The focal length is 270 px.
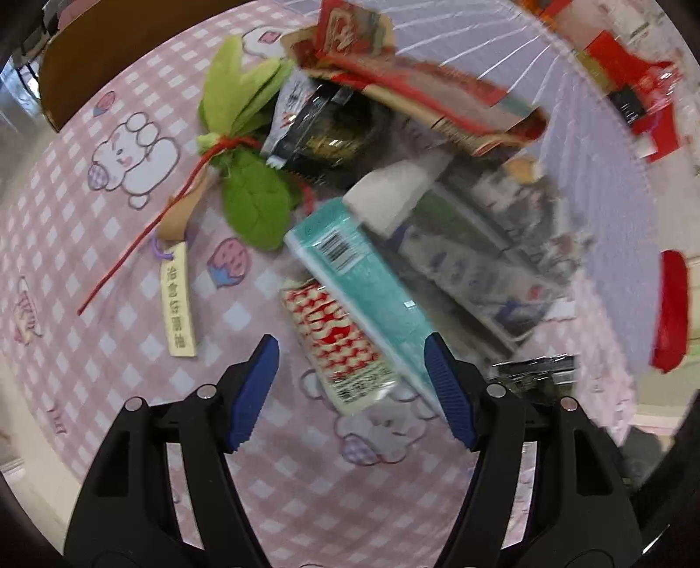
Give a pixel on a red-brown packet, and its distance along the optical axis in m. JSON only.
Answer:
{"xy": [416, 96], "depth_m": 0.103}

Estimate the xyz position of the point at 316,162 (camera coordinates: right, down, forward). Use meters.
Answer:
(-0.018, -0.054, 0.127)

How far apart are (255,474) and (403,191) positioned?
0.556 ft

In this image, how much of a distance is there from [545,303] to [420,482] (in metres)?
0.134

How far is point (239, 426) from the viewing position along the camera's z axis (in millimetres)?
67

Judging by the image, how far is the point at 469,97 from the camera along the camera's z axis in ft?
0.346

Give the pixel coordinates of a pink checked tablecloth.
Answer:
(109, 349)

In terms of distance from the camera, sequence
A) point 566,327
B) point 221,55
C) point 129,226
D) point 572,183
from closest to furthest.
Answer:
point 221,55, point 129,226, point 566,327, point 572,183

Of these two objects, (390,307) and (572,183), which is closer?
(390,307)

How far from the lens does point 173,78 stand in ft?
0.436

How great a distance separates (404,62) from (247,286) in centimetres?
16.4

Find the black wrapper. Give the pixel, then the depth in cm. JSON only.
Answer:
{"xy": [533, 372], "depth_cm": 13.3}

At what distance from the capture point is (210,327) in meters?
0.120

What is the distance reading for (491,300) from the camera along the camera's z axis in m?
0.125

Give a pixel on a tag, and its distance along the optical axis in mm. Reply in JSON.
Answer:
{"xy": [178, 306], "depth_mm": 114}

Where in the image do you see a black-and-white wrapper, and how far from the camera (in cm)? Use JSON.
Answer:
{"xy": [315, 130], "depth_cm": 12.7}

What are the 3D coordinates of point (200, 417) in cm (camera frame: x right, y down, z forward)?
(-4.3, 4.2, 6.0)

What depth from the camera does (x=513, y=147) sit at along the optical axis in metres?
0.111

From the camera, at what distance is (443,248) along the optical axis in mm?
125

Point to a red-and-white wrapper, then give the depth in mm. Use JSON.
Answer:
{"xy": [337, 341], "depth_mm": 128}

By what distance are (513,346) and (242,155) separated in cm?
18.1

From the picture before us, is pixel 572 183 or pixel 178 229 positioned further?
pixel 572 183

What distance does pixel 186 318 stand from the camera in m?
0.113
